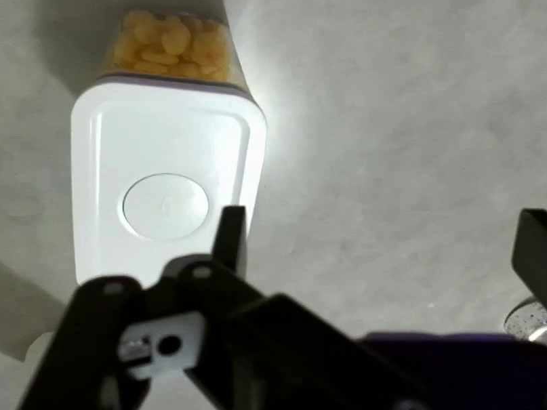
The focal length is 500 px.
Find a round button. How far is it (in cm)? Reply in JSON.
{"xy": [166, 207], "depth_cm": 29.5}
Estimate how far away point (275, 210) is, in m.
0.52
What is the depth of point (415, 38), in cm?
44.7
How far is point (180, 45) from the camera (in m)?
0.36
